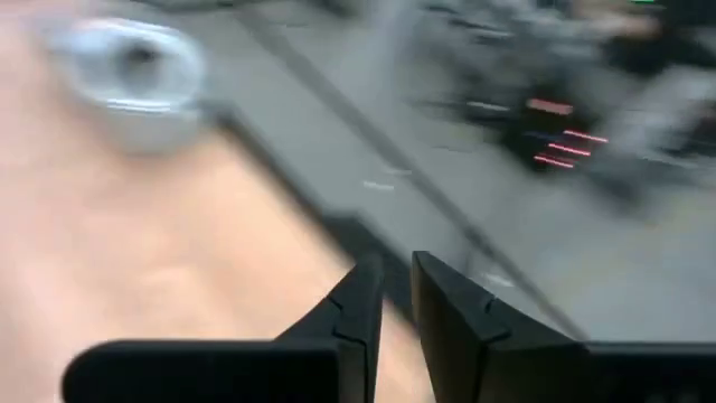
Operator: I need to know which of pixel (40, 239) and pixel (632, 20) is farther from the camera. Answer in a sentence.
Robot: Pixel (632, 20) is deeper.
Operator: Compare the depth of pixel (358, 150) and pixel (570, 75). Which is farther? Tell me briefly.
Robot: Pixel (570, 75), by depth.
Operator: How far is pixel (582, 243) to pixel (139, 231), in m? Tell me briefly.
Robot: Best guess: 2.36 meters.
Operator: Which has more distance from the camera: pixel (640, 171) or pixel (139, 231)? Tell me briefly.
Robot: Pixel (640, 171), by depth.
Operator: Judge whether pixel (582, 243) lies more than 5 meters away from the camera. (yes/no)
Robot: no
